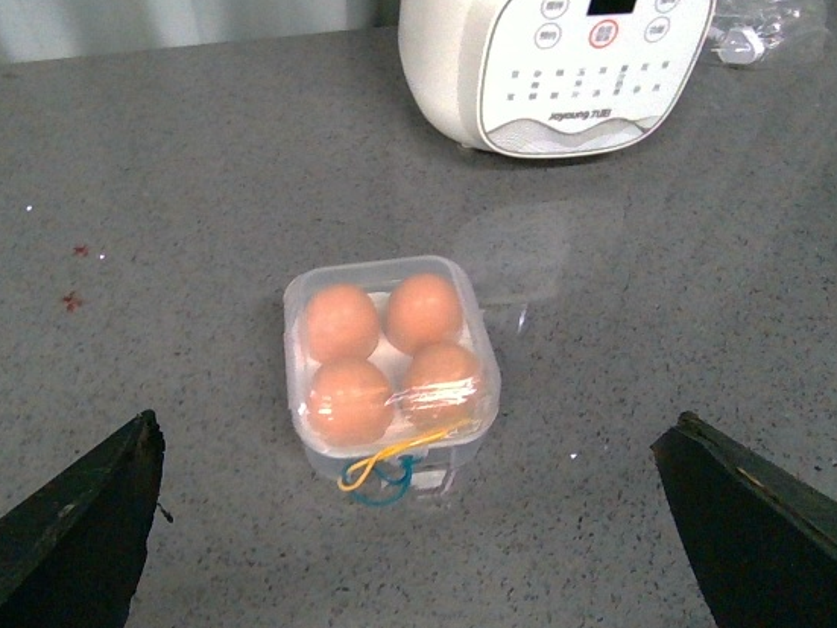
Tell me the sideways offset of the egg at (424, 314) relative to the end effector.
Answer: 2.6 cm to the right or so.
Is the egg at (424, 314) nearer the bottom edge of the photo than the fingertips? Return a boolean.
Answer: False.
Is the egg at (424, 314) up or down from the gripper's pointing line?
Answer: Shift down.
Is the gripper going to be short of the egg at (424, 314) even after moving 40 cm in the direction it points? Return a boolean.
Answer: False
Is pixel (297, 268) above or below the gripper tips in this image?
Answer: In the image, pixel (297, 268) is above the gripper tips.
